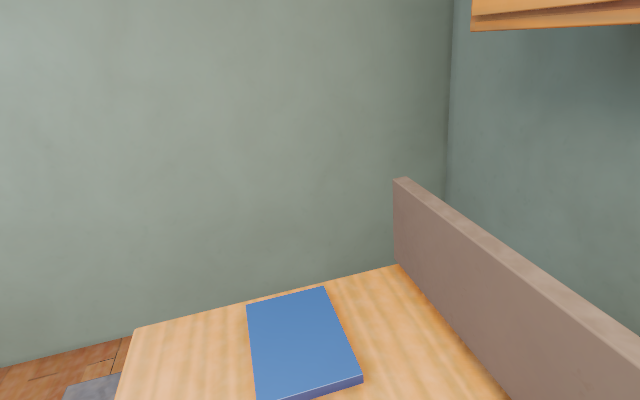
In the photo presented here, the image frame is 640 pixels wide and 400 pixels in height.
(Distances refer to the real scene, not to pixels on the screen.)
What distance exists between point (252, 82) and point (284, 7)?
14.33 inches

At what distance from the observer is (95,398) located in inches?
38.70

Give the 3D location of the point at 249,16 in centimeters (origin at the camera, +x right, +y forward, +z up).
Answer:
(-31.7, 164.2, 82.6)

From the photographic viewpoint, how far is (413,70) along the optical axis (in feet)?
6.344

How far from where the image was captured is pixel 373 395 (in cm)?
80.0

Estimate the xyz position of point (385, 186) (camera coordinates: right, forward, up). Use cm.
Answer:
(38.8, 216.1, 8.0)

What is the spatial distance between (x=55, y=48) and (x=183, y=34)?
512 mm

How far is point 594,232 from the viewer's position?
1341 millimetres

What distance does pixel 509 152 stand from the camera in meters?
1.681

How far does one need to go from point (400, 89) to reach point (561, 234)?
1.030 m

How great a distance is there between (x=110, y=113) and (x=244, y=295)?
1216 mm

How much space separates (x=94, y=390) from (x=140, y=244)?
1006 mm

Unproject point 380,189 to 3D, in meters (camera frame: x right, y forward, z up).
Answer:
(0.358, 2.160, 0.062)

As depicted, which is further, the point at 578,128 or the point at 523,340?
the point at 578,128

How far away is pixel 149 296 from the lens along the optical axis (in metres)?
2.042

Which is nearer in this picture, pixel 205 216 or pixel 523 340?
pixel 523 340

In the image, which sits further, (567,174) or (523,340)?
(567,174)

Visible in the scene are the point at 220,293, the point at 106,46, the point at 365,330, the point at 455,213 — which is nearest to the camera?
the point at 455,213

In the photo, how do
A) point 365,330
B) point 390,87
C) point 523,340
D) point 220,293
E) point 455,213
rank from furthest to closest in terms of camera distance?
point 220,293
point 390,87
point 365,330
point 455,213
point 523,340

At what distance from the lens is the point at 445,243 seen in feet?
2.856

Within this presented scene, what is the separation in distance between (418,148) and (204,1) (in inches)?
52.17

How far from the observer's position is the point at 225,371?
898 millimetres

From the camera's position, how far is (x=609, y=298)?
1.334m
